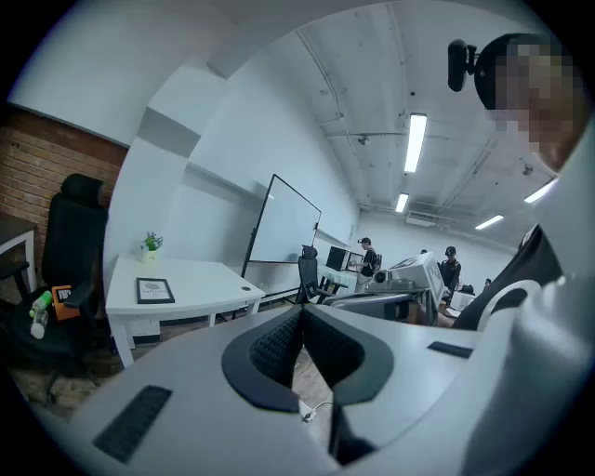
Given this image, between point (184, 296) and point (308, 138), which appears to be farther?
point (308, 138)

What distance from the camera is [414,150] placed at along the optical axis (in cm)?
154.3

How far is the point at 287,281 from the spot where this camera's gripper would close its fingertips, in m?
2.475

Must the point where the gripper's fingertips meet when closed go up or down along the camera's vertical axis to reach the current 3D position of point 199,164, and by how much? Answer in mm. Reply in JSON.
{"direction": "up", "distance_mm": 610}

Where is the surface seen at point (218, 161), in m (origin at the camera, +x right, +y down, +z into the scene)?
(-0.673, -0.627, 0.987)

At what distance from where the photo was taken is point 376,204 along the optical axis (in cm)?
455.6

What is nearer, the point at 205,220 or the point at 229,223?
the point at 205,220

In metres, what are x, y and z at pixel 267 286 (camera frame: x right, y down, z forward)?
(-0.483, 0.758, 2.026)

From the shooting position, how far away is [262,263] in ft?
6.104

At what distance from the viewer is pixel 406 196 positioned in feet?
9.510

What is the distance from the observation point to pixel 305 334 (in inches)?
3.80

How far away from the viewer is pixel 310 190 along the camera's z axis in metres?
2.215

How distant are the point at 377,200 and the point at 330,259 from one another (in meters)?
3.055

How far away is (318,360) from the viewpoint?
0.258 ft

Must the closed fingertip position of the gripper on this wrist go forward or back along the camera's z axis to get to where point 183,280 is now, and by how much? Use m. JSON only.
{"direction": "forward", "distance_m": 0.524}

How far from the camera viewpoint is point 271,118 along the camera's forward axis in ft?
4.247

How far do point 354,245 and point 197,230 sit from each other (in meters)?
5.160

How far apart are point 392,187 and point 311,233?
300.8 cm

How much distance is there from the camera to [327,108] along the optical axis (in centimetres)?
162.1

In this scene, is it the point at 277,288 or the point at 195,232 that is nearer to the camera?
the point at 195,232

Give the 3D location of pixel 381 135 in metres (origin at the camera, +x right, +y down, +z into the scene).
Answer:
(1.266, -1.566, 1.697)

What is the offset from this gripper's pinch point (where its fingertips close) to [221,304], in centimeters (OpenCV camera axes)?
(-39.0, 28.1, 49.2)

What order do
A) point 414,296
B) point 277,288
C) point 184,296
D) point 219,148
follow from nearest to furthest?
1. point 414,296
2. point 184,296
3. point 219,148
4. point 277,288

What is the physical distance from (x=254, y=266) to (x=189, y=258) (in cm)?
80.9

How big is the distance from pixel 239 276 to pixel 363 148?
3.102 meters

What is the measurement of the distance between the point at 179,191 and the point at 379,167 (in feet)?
12.114

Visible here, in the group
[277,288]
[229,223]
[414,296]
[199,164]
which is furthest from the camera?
[277,288]
